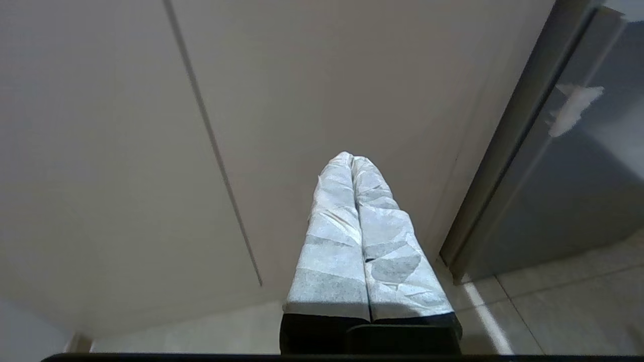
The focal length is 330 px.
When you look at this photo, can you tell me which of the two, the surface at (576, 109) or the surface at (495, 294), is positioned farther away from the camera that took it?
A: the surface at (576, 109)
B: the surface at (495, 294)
B: the surface at (495, 294)
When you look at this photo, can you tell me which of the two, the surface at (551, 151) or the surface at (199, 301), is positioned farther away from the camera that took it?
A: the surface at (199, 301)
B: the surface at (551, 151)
A: the surface at (199, 301)
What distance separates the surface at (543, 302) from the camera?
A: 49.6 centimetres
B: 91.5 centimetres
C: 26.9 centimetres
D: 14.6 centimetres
B: 91.5 centimetres
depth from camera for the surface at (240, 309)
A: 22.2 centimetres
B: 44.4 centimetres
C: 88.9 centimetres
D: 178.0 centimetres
C: 88.9 centimetres
